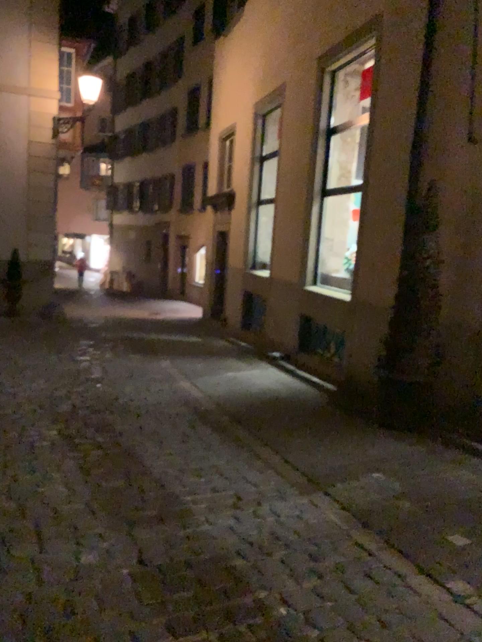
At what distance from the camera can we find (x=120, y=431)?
14.1 feet

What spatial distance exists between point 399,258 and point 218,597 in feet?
11.1

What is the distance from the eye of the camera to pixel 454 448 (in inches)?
167

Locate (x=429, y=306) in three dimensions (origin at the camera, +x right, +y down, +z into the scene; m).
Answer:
(1.66, -0.07, 4.73)

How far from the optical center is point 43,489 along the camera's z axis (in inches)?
122

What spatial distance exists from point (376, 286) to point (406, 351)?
0.67m

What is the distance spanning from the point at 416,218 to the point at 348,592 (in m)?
3.26

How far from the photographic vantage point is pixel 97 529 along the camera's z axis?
2709 millimetres

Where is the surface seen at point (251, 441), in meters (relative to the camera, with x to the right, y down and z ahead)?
(0.09, 1.03, 4.36)

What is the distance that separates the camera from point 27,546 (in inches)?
97.9

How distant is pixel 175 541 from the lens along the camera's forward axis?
8.75ft

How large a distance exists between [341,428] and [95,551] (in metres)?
2.72

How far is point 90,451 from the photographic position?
377cm

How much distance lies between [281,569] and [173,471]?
1.26 m

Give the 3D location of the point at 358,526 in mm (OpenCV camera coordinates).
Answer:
(662, 1184, 2992)

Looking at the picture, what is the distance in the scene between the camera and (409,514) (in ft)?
10.4

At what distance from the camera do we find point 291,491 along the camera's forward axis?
3.43m
